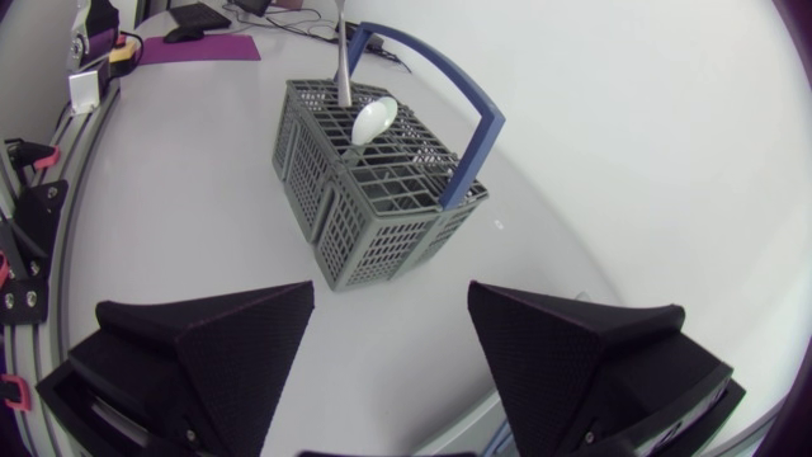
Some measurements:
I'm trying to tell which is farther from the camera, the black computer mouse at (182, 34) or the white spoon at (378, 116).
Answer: the black computer mouse
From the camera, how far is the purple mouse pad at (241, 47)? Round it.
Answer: 0.60 m
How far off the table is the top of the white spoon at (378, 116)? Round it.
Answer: 0.16 m
